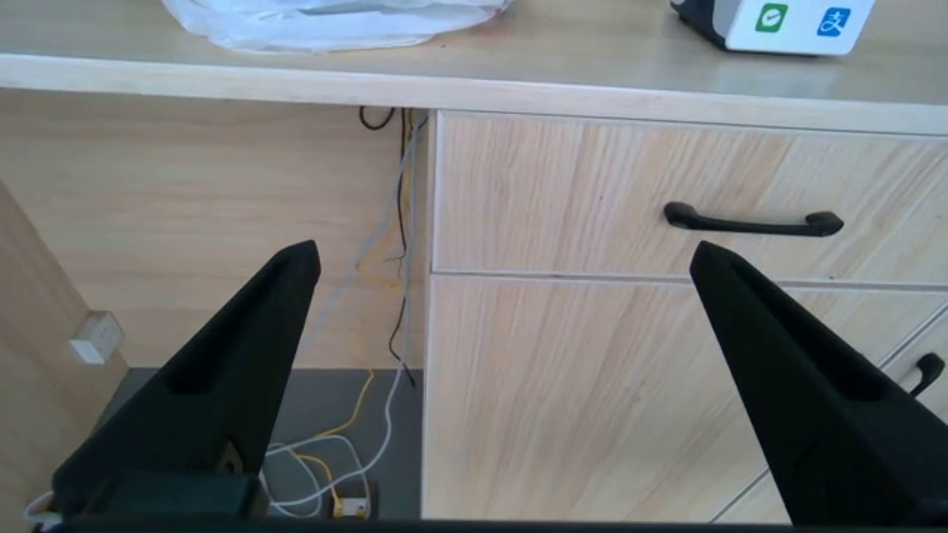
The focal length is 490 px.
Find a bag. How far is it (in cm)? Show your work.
Pixel: (245, 24)
Edge pixels: (182, 25), (473, 25)
Apparent span = 473 − 182 = 291 px
Actual span ≈ 16.6 cm
Depth = focal length × actual span / apparent span = 490 × 16.6 / 291 = 28.0 cm
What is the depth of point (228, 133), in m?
0.83
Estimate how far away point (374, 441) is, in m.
1.13
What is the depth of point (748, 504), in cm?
71.3
